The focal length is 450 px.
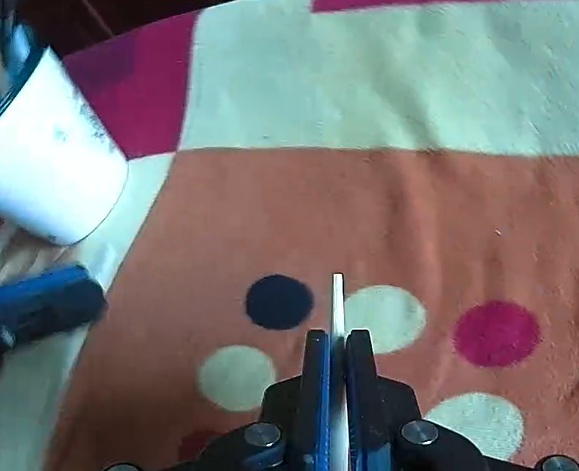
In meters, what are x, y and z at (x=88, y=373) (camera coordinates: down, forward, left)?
(0.081, 0.241, 0.120)

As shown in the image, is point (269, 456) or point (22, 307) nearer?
point (269, 456)

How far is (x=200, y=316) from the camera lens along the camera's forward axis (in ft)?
0.745

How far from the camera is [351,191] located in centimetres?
22.4

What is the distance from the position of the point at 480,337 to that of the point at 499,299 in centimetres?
1.7

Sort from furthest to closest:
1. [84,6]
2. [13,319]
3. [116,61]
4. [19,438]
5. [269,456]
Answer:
[84,6]
[116,61]
[19,438]
[13,319]
[269,456]

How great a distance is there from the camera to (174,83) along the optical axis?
0.305 meters

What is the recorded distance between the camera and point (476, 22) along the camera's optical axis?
198mm

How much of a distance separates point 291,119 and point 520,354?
6.96 inches

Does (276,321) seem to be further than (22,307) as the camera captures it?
Yes

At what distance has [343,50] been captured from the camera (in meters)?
0.238

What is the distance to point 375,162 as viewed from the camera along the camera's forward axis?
0.224m

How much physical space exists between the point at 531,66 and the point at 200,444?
0.240m

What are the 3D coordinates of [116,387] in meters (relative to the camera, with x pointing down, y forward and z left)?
(0.083, 0.227, 0.096)

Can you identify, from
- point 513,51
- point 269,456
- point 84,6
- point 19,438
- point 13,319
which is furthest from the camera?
point 84,6

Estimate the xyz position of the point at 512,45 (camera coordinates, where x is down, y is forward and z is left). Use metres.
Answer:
(-0.095, 0.191, -0.109)

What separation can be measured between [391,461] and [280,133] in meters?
0.214

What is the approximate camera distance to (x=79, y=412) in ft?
0.750

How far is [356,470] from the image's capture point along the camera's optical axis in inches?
2.83

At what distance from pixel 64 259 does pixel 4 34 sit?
6.77 inches

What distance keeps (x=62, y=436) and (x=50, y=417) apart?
0.060 feet

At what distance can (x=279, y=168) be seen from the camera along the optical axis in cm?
25.2

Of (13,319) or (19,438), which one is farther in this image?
(19,438)
